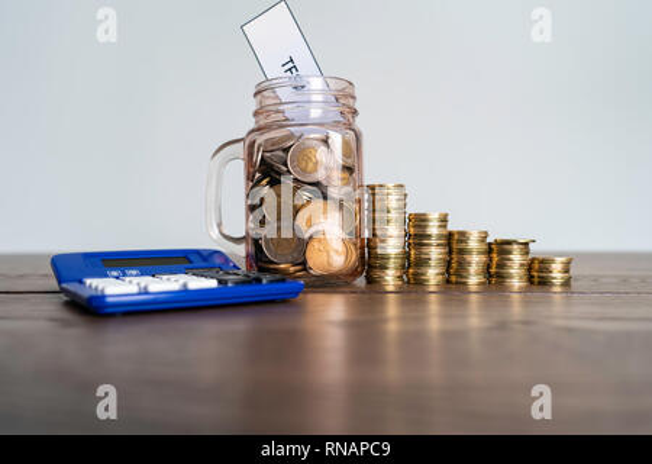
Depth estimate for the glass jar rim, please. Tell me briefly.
Depth: 45.1 centimeters.
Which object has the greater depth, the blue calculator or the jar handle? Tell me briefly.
The jar handle is the farther one.
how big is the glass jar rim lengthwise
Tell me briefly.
Somewhere around 6.3 centimeters.
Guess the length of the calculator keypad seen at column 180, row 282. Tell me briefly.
It's 10.0 centimeters long.
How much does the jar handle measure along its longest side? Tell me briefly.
close to 7.3 centimeters
